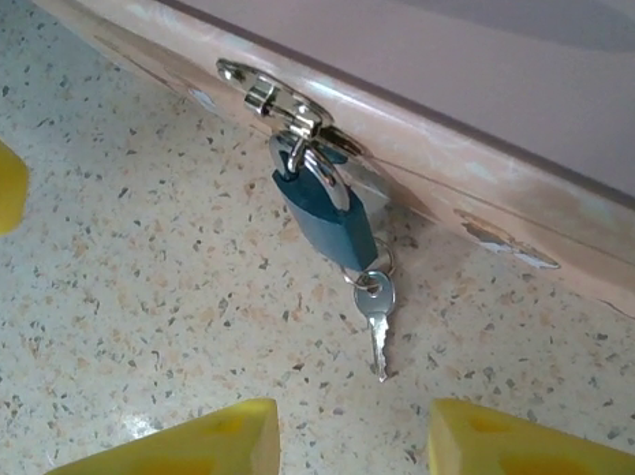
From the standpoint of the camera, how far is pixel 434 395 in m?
0.144

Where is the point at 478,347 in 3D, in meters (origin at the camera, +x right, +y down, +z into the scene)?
(0.044, 0.030, 0.143)

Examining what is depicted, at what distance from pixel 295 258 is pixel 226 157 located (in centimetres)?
4.2

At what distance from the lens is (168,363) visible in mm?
169

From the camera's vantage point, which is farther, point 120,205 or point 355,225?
point 120,205

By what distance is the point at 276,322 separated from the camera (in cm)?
16.1

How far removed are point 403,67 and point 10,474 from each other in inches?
7.23

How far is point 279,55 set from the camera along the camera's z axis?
77 mm

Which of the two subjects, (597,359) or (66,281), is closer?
(597,359)

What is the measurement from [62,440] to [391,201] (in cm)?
12.9

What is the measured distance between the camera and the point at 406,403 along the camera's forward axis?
0.146m

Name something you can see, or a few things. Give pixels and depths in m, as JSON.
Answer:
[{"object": "desk", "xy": [112, 305], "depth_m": 0.179}]

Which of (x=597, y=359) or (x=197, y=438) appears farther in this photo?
(x=597, y=359)

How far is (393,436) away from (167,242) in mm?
93

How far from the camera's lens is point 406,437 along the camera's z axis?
144mm

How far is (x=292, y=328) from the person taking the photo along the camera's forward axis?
159 mm

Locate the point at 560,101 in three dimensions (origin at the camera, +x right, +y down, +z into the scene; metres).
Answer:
(0.030, -0.017, 0.064)

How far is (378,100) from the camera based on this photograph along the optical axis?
72mm
